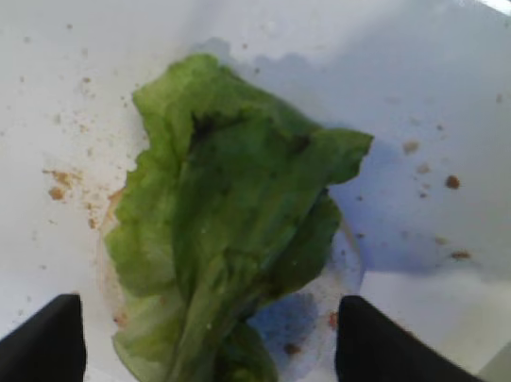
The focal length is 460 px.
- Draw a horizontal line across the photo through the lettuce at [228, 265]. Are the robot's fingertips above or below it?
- Below.
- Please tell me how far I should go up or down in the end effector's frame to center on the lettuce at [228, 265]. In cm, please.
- Up 2.1 centimetres.
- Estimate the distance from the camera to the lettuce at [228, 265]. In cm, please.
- 10.8 centimetres.
